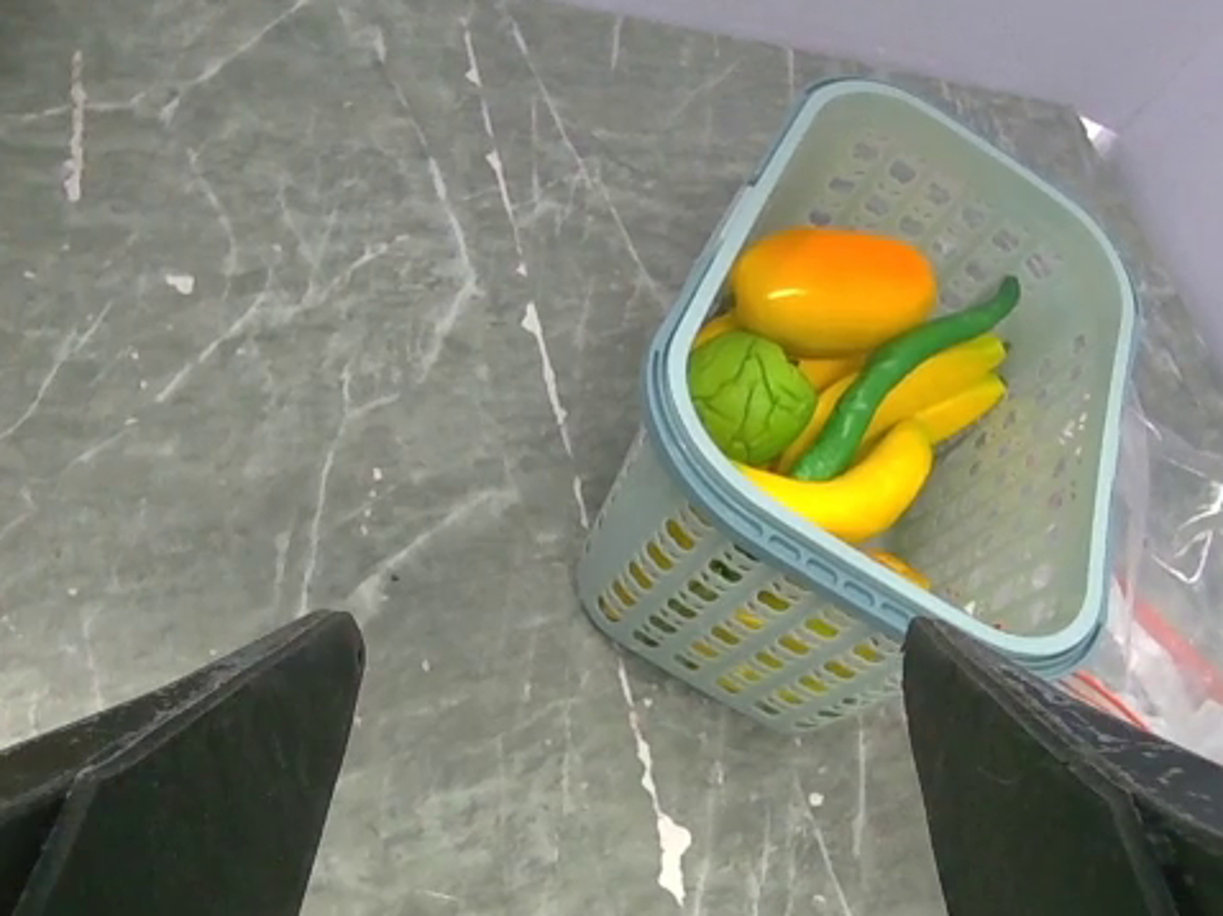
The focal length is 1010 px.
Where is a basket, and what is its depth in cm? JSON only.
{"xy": [725, 589], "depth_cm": 39.0}
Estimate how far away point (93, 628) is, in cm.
39.6
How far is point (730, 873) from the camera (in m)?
0.453
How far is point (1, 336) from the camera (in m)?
0.436
